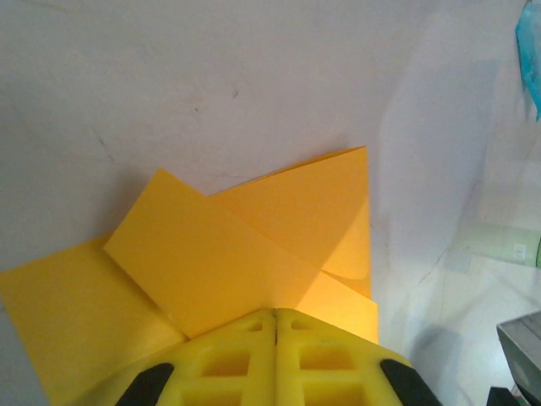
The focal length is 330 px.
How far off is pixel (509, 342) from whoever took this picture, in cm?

14.6

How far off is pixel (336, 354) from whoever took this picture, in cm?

7.2

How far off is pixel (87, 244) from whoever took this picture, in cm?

6.0

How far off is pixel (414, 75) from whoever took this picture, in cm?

13.6

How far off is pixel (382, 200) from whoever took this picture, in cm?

13.1

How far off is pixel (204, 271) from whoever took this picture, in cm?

7.4

